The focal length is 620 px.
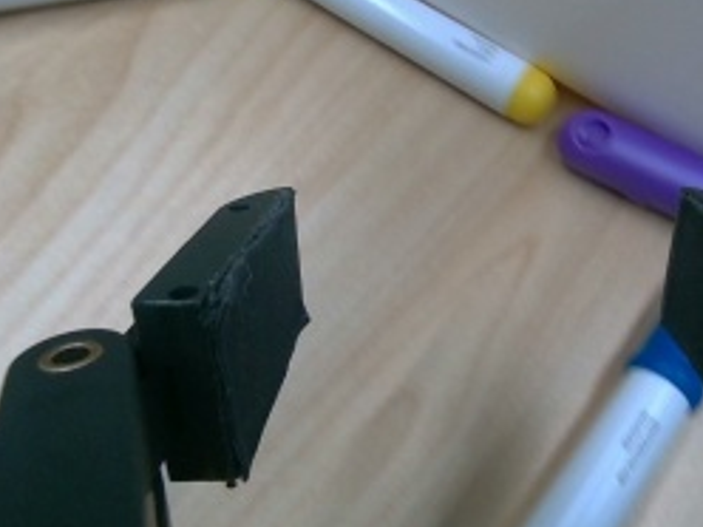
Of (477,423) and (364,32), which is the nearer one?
(477,423)

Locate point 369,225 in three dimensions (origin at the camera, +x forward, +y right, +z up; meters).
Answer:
(0.154, 0.005, 0.010)

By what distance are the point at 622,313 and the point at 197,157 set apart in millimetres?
114

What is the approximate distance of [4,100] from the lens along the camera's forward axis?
0.175 m

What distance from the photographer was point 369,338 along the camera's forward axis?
0.467ft

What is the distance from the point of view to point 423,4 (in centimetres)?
16.6

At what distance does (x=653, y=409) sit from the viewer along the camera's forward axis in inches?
4.98

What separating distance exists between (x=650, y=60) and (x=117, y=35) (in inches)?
5.66

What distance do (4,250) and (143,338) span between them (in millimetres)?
96

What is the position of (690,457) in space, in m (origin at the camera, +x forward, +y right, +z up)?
(0.127, 0.075, -0.043)

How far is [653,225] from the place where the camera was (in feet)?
0.494

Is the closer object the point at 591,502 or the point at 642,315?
the point at 591,502

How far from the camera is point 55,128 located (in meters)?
0.171

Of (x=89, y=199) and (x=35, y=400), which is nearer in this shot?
(x=35, y=400)

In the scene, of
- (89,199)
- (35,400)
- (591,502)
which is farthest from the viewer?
(89,199)

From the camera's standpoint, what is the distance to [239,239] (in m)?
0.091

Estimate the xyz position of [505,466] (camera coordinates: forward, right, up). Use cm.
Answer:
(12.9, 3.3, -4.4)

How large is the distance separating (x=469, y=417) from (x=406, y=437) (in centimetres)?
1.4

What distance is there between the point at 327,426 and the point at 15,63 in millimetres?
131

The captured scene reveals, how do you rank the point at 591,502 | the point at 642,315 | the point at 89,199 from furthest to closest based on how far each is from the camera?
the point at 89,199 > the point at 642,315 > the point at 591,502

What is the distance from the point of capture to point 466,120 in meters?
0.166

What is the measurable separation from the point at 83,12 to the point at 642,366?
179mm

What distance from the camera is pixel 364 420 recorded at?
0.135 m
